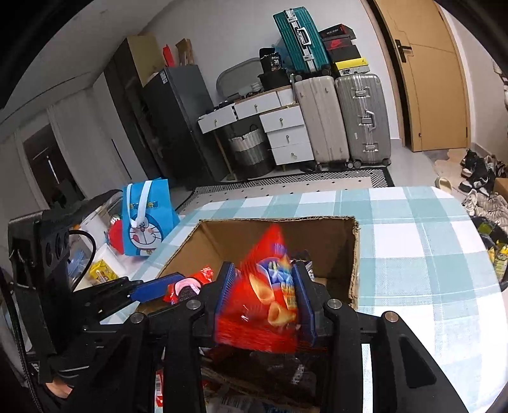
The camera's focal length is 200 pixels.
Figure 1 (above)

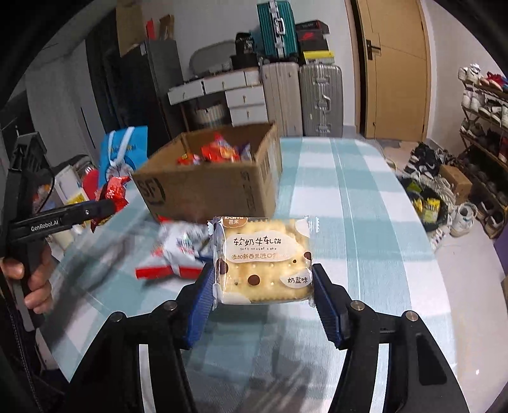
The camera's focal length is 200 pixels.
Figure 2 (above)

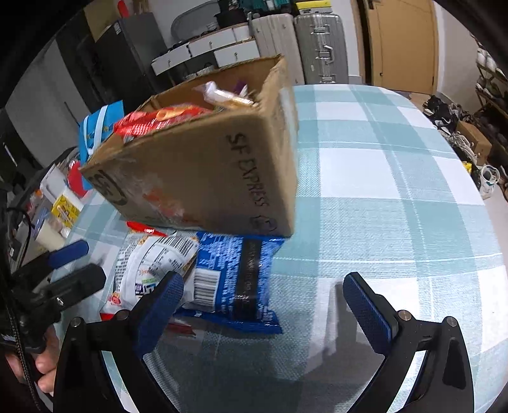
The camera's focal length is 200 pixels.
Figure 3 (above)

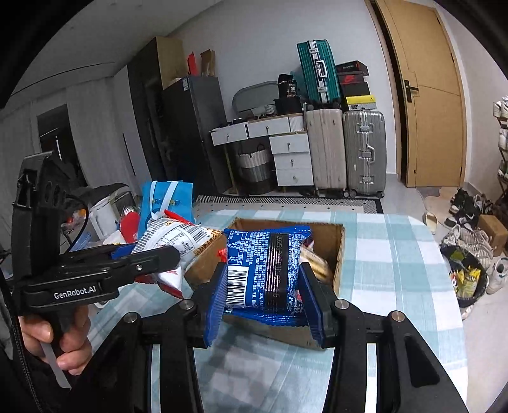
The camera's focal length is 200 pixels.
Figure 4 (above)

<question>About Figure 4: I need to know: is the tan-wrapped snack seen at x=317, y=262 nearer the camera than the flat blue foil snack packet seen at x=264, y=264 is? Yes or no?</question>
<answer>No</answer>
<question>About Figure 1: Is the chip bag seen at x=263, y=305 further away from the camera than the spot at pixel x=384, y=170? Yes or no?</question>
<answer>No</answer>
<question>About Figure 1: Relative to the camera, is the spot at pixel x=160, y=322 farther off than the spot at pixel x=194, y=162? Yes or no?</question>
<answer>No</answer>
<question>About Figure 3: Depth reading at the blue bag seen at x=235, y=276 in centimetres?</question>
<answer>Depth: 11.2 cm.</answer>
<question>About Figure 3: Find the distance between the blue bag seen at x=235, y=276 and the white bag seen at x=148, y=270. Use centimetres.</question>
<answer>Straight line: 5.7 cm.</answer>
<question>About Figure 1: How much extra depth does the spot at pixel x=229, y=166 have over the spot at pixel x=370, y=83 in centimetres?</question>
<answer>Something like 116.6 cm.</answer>
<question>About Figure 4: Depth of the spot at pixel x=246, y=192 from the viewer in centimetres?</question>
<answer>Somewhere near 217.4 cm.</answer>
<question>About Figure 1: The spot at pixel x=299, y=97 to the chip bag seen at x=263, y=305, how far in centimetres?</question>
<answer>They're about 161.7 cm apart.</answer>
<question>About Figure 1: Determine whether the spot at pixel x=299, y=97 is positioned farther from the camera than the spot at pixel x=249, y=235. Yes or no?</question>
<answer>Yes</answer>
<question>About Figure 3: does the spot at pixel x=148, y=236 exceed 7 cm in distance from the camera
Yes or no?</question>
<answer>Yes</answer>
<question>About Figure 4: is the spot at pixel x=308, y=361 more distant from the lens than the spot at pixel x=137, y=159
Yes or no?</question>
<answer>No</answer>
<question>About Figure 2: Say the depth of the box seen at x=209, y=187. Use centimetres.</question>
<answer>Somewhere near 22.1 cm.</answer>
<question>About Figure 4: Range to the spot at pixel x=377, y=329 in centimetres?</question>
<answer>About 6.2 cm from the camera.</answer>
